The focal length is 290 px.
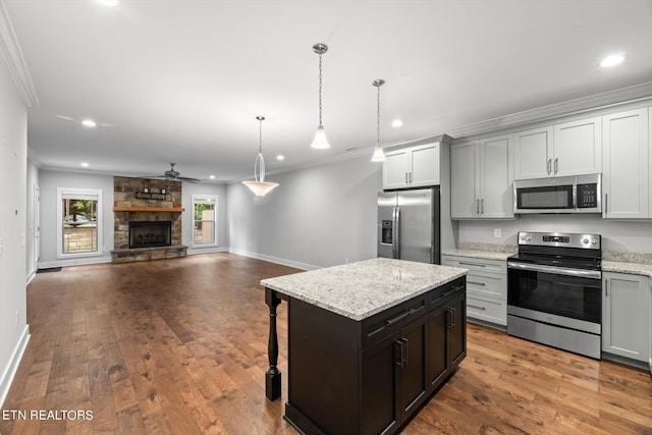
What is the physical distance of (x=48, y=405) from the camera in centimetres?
211

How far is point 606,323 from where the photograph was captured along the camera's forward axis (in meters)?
2.78

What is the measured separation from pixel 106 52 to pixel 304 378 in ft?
9.49

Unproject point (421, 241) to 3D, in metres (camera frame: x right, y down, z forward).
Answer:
(1.31, 0.34, 3.98)

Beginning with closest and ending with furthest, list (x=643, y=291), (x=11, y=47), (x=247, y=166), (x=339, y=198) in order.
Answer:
(x=11, y=47)
(x=643, y=291)
(x=339, y=198)
(x=247, y=166)

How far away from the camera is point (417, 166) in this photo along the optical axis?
4.16m

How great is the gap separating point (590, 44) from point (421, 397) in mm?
2900

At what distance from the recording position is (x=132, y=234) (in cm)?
890

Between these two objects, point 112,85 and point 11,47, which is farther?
point 112,85

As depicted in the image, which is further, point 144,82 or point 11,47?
point 144,82

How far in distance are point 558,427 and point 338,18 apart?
306 centimetres

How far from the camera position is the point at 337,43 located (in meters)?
2.19

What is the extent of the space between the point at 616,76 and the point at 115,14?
412 centimetres

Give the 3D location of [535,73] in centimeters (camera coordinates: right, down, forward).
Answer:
(191, -131, 263)

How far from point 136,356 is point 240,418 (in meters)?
1.54

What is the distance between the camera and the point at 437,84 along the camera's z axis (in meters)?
2.85

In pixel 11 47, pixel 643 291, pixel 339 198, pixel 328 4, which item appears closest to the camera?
pixel 328 4

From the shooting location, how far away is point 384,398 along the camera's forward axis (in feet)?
5.51

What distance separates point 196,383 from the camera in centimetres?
239

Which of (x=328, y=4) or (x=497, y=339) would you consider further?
(x=497, y=339)

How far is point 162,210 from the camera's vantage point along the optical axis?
9.14 meters

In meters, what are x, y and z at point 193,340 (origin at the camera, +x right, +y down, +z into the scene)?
(-1.48, 1.37, 3.21)

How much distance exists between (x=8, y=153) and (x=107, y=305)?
2930mm
